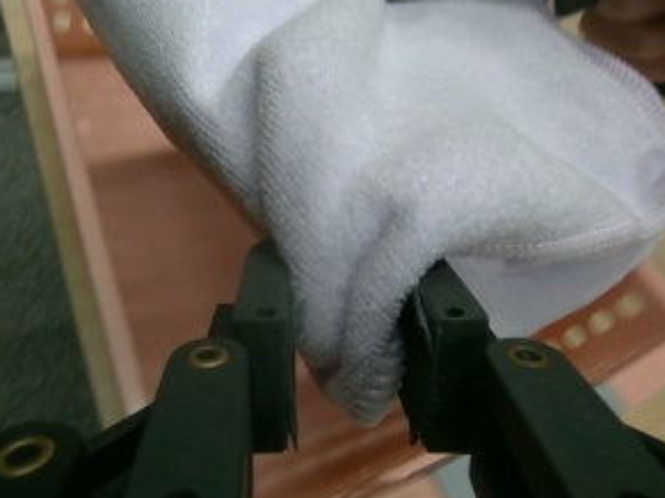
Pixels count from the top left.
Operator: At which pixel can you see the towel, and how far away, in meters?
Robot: <350, 350>, 0.093 m
